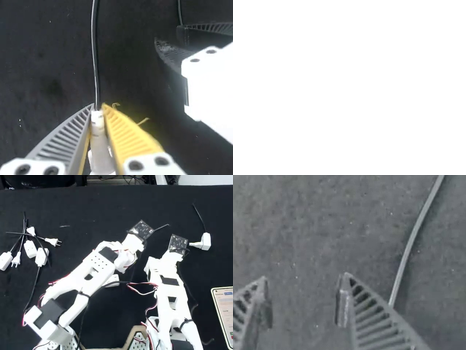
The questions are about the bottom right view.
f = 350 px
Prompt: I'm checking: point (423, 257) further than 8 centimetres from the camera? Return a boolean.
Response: true

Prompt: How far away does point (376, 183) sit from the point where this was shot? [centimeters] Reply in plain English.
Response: As far as I can tell, point (376, 183) is 16.7 centimetres from the camera.

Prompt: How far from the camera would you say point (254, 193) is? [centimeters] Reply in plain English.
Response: Measured from the camera, point (254, 193) is 17.0 centimetres away.

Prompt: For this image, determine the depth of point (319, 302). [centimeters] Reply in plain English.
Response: Point (319, 302) lies at roughly 15.9 centimetres from the camera.

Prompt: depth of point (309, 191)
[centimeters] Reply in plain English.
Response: The estimated depth of point (309, 191) from the camera is 16.8 centimetres.

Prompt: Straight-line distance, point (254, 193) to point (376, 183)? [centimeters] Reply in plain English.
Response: The distance from point (254, 193) to point (376, 183) is 6.1 centimetres.

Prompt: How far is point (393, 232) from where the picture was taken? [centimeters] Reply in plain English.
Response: Point (393, 232) is at a depth of 16.2 centimetres.

